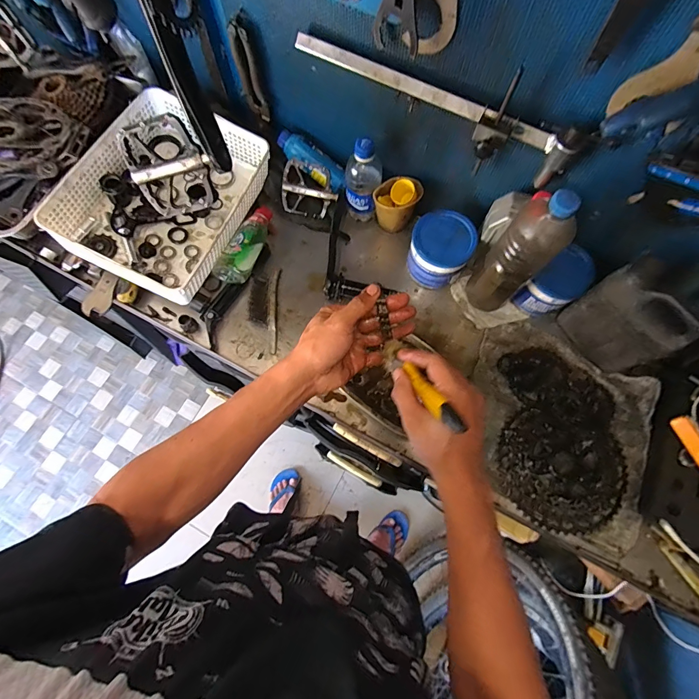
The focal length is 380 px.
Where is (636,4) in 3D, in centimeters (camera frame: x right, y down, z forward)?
(25.9, -31.1, 34.5)

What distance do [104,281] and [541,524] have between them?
2.698 ft

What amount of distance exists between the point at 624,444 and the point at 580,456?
0.079m

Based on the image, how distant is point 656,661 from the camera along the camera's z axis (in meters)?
0.817

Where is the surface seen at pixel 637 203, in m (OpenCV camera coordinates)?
(0.384, -0.195, 0.510)

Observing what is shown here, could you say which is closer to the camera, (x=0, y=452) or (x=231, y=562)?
(x=231, y=562)

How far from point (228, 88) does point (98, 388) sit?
128.7 centimetres

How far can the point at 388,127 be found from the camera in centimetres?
59.7

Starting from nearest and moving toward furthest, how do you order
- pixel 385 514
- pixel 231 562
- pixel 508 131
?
pixel 231 562, pixel 508 131, pixel 385 514

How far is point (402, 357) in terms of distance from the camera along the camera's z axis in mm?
419

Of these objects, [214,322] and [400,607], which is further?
[214,322]

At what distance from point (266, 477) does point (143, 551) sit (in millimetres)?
1034

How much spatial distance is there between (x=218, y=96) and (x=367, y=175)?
0.319 metres

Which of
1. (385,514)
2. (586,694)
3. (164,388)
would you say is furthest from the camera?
(164,388)

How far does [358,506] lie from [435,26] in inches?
51.37

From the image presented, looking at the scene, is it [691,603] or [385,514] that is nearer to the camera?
[691,603]

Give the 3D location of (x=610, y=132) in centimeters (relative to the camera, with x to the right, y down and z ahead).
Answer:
(26.8, -22.3, 39.2)

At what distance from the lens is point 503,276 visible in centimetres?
56.8

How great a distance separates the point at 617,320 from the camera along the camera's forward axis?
1.809ft

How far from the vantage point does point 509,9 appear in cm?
41.2

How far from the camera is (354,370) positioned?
45.8 cm

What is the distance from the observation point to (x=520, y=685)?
31.8cm

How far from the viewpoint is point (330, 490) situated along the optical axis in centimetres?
136.6
